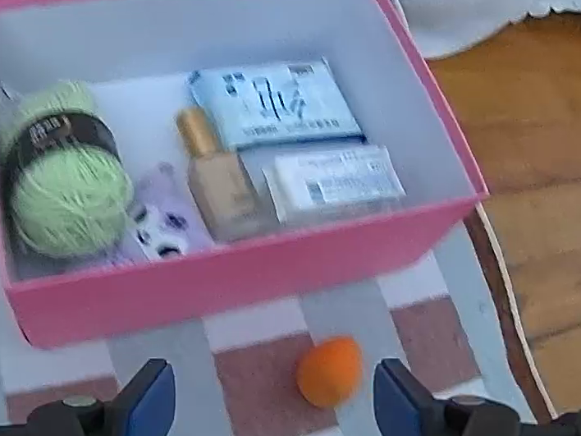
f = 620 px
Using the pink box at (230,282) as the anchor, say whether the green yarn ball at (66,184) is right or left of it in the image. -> left
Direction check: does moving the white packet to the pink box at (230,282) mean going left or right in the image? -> left
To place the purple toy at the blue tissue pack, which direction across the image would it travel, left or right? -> right
